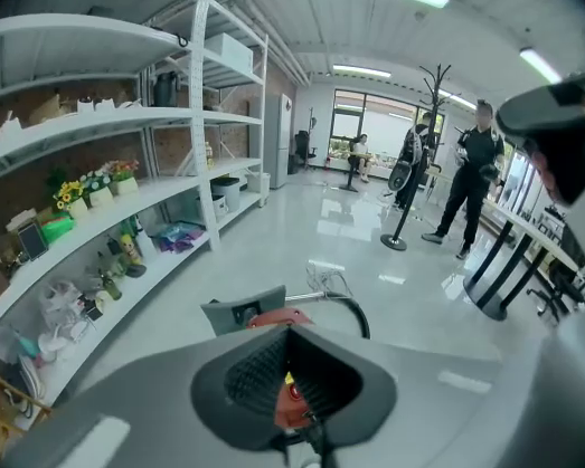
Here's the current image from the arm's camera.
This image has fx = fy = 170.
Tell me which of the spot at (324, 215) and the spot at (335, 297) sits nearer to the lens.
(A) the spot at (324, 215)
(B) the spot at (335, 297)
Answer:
B
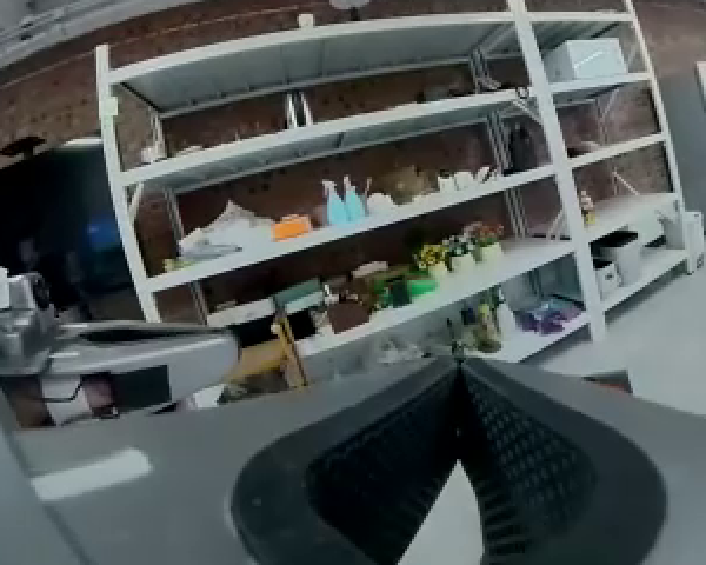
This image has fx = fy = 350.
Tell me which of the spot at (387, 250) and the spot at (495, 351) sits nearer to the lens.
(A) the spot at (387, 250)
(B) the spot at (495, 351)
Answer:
B
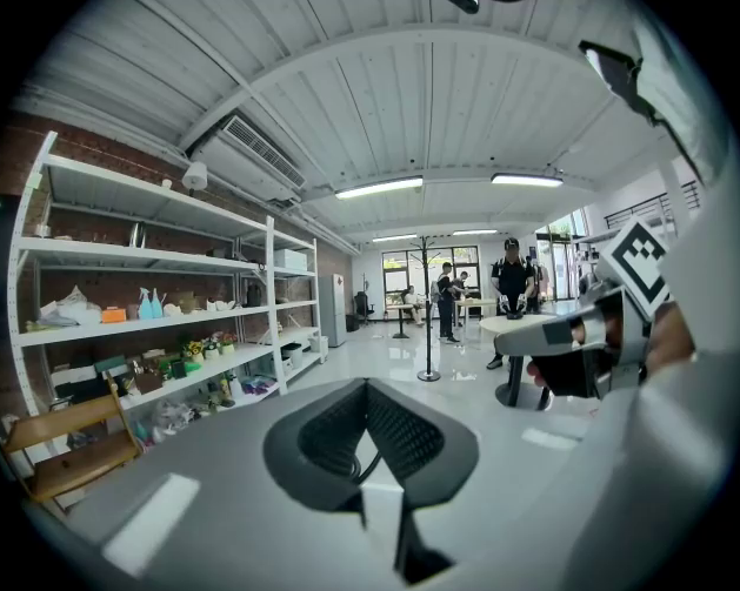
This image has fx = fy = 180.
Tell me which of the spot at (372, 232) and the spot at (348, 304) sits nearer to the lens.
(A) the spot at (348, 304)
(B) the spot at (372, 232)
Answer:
B
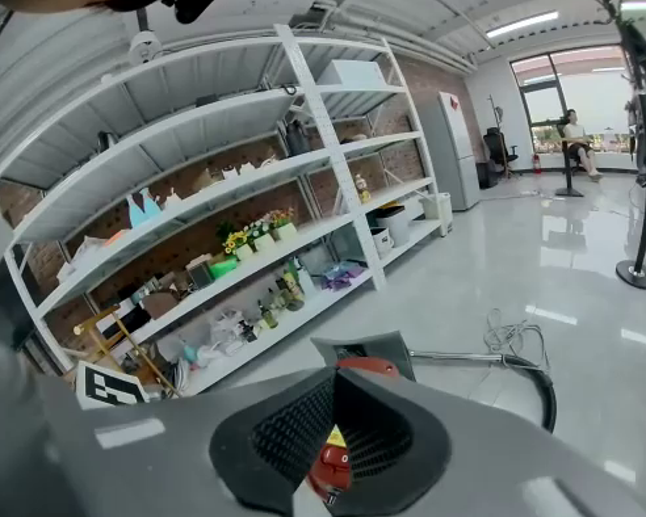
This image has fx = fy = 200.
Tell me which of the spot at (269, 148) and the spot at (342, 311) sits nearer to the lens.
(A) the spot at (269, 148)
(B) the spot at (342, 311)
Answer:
B
